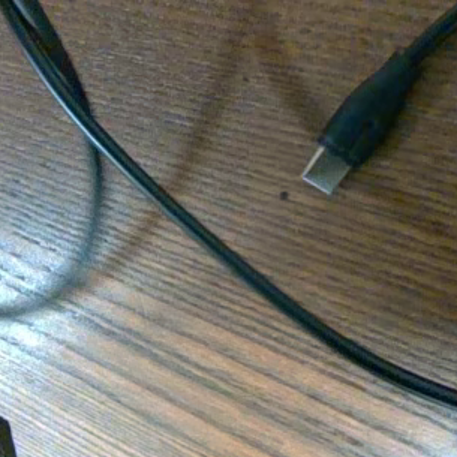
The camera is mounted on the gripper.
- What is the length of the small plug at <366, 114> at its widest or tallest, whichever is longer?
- 29 millimetres
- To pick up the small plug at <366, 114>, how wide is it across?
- 11 millimetres
